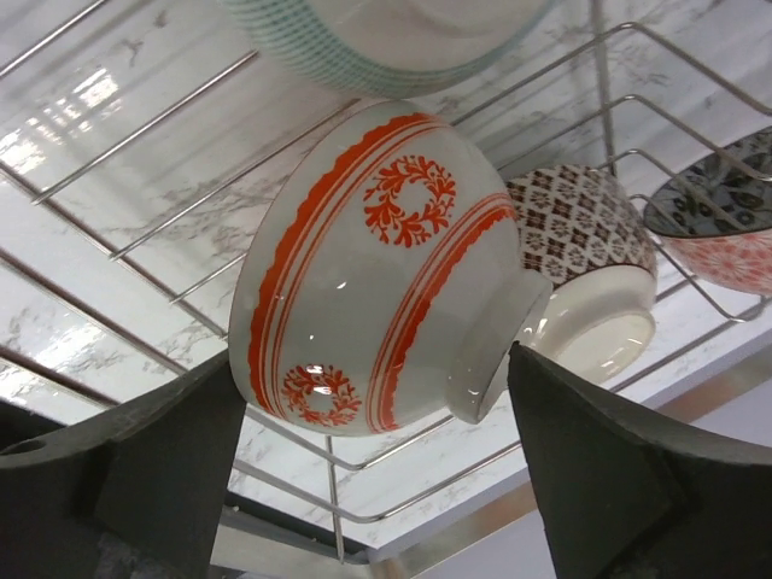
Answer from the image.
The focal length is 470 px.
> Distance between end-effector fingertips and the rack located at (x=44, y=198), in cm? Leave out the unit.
13.5
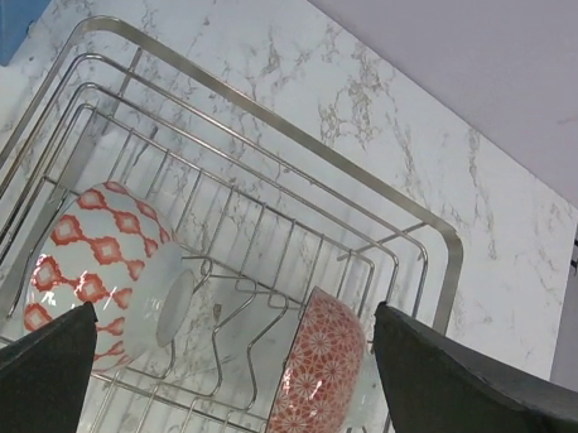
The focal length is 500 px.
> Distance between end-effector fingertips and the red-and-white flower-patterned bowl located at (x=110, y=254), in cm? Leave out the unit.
11.8
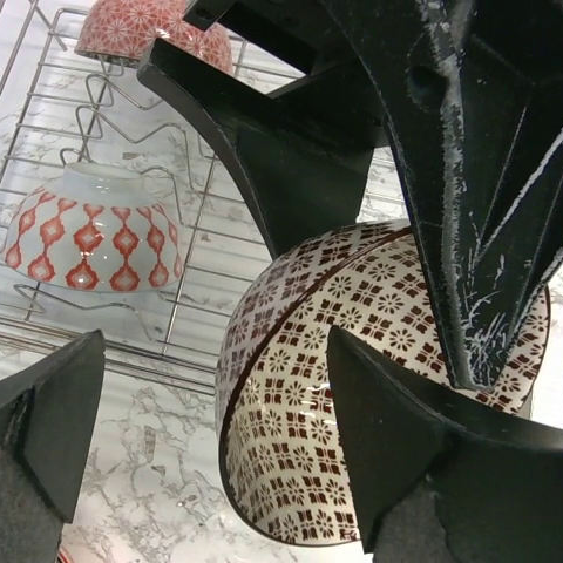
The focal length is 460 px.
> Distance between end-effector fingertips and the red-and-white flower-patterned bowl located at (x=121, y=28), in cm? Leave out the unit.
23.1
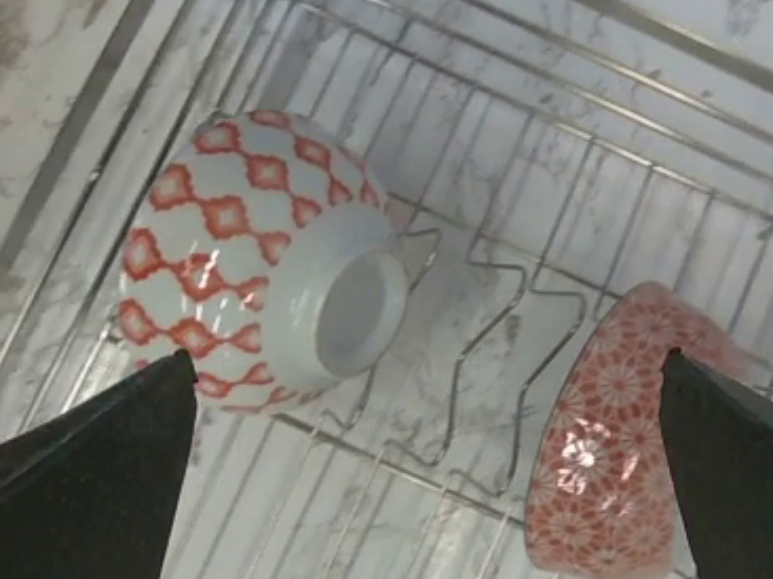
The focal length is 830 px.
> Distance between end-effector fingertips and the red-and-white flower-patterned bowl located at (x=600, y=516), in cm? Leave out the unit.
14.1
